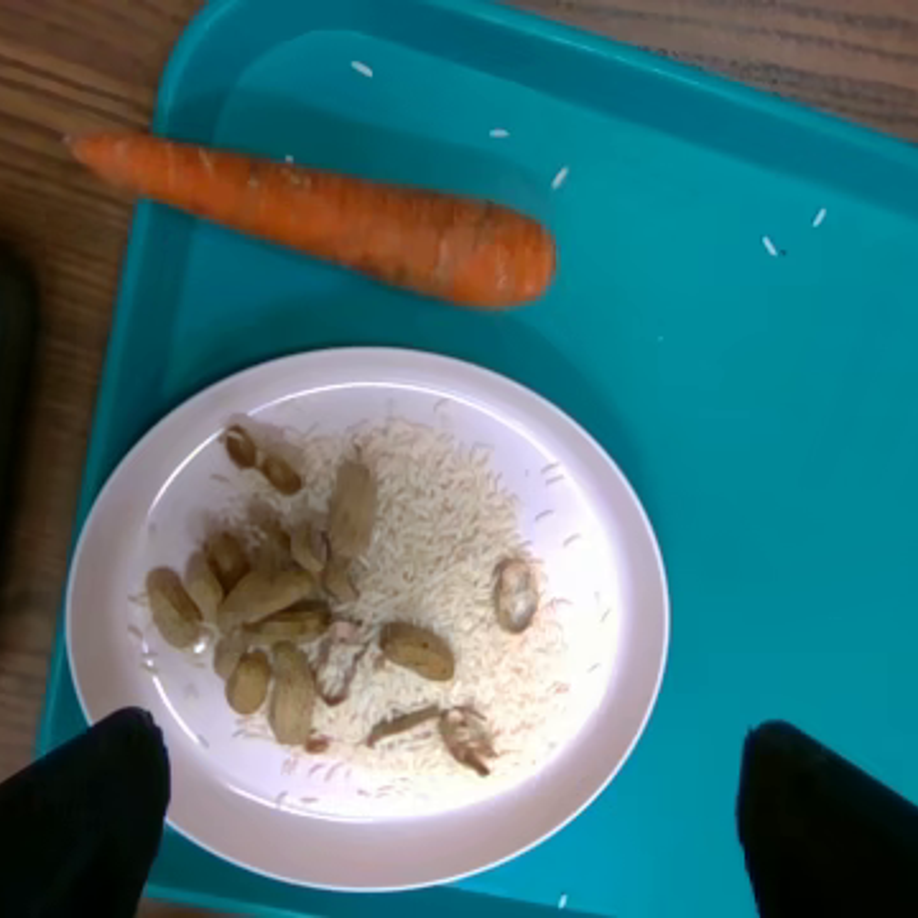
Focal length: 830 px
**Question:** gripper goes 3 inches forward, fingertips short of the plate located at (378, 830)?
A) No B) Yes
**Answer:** B

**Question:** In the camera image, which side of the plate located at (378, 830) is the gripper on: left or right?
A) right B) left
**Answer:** A

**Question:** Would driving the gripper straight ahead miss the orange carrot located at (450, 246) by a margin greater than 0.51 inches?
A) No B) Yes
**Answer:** B

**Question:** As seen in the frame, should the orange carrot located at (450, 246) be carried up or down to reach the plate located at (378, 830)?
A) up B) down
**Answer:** B

